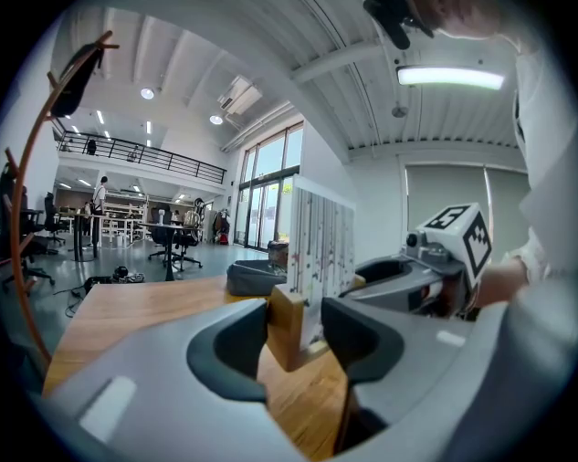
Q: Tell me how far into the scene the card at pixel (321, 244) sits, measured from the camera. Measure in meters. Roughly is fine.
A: 0.1 meters
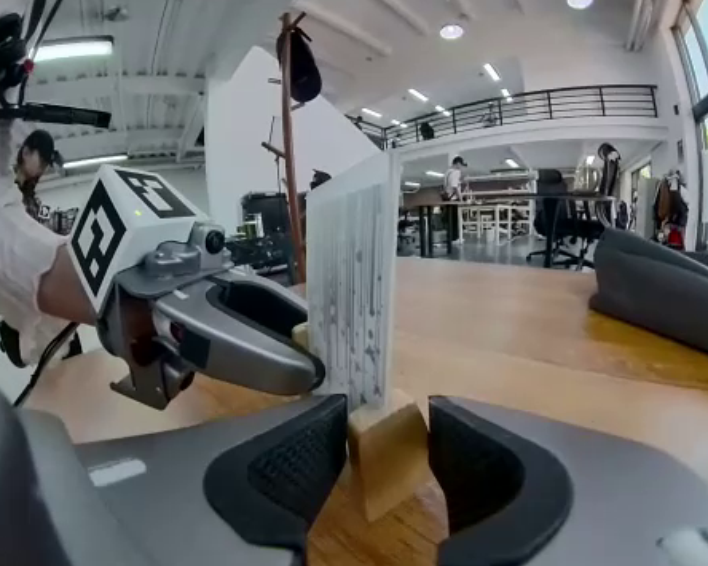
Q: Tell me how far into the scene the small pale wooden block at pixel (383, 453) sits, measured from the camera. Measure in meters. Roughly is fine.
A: 0.1 meters
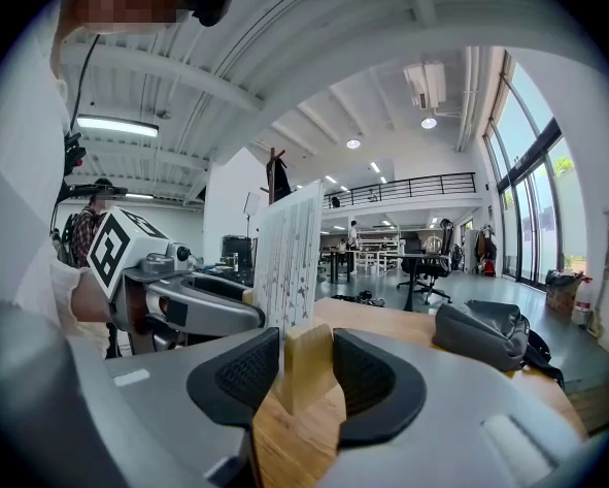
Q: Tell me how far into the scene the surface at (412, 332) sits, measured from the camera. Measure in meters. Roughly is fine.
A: 0.5 meters
